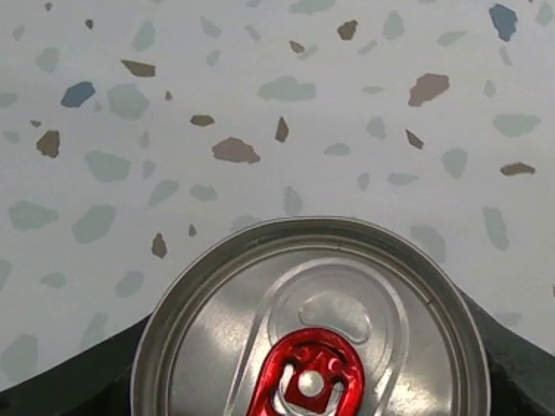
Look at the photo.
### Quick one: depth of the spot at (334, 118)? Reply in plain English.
In this image, the depth of the spot at (334, 118) is roughly 25.1 cm.

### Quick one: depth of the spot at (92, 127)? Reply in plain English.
In this image, the depth of the spot at (92, 127) is roughly 26.7 cm.

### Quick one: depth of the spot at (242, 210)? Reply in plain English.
In this image, the depth of the spot at (242, 210) is roughly 24.1 cm.

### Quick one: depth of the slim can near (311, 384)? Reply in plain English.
In this image, the depth of the slim can near (311, 384) is roughly 8.2 cm.

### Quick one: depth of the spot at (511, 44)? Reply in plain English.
In this image, the depth of the spot at (511, 44) is roughly 25.2 cm.

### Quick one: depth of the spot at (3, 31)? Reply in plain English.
In this image, the depth of the spot at (3, 31) is roughly 29.6 cm.

